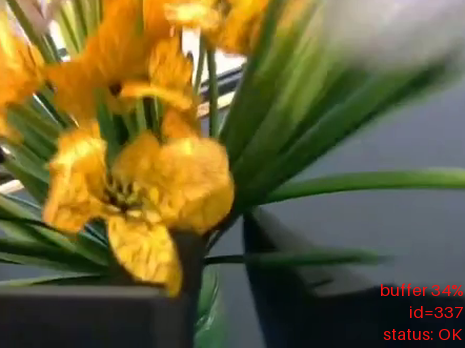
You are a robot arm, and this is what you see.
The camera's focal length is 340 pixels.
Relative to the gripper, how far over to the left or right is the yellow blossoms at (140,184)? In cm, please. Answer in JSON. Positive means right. {"right_cm": -2.4}
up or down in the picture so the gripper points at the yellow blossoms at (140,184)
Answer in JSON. {"answer": "up"}
